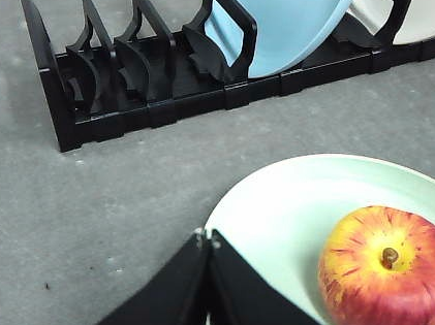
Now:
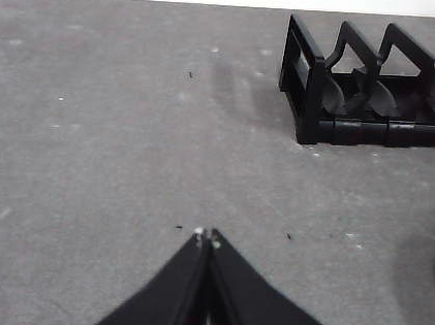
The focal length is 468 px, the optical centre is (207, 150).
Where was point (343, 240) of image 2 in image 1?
[104, 270]
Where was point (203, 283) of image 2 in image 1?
on the gripper
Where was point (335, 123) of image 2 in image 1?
[92, 121]
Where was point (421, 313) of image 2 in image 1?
out of view
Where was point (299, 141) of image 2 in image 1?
[61, 149]
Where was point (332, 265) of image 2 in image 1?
[91, 306]
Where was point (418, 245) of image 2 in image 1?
[177, 247]
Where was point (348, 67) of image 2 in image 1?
[118, 26]
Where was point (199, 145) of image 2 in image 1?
out of view
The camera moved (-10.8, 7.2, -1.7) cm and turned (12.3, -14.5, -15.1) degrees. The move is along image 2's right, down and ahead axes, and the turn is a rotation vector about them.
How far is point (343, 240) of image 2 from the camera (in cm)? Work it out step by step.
In image 1: (104, 270)
Lens distortion: small
Without the rotation = (104, 270) rotated by (-12.3, 14.5, 15.1) degrees = (178, 361)
Disparity in x = 178 − 343 = -165 px
Pixels from centre = 178 − 207 = -29 px
Depth = (focal length × move right − pixels from centre × move ahead) / disparity = (468 × (-10.8) − (-29) × (-1.7)) / (-165) = (-5054.4 − 49.3) / (-165) = -5103.7 / (-165) = 30.9 cm
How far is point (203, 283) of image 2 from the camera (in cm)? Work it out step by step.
In image 1: it moves with the camera, so can't triangulate
Depth by eye ≈ 11.1 cm
